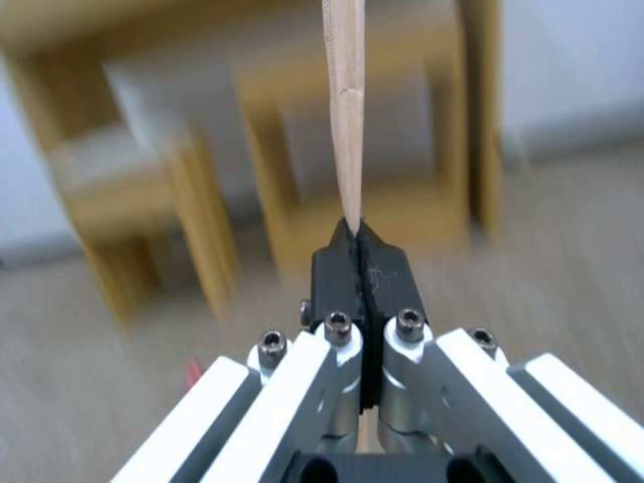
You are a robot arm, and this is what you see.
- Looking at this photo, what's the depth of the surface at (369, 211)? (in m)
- about 0.95 metres
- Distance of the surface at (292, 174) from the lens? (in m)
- about 1.27 metres
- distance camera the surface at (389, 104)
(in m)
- about 1.21 metres
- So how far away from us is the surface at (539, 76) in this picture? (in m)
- about 1.14 metres
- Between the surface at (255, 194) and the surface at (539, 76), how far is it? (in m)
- about 1.14 metres
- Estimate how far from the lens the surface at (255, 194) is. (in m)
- about 1.45 metres
